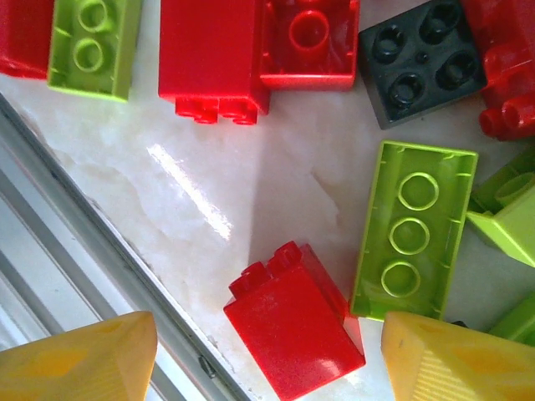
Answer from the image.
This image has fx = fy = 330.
### To line the tool tip up with the small black studded plastic brick at (419, 58), do you move up or down in the image?
Options: down | up
up

### How far must the fingertips go to be at the lime green brick at (94, 31)?
Options: 5.2 in | 2.8 in
5.2 in

### From the fingertips, how far forward (along the gripper axis) is the small black studded plastic brick at (419, 58)?
Options: 1.1 in | 1.7 in
1.7 in

### How far should you strafe to line up with the small black studded plastic brick at (419, 58)?
Options: right: 1.9 in | left: 1.9 in
right: 1.9 in

